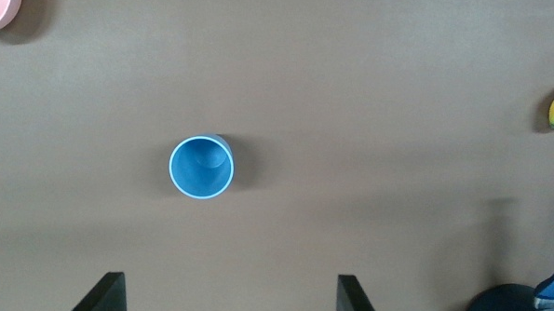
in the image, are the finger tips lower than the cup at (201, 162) Yes.
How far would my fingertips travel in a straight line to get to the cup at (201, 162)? 38.8 centimeters.
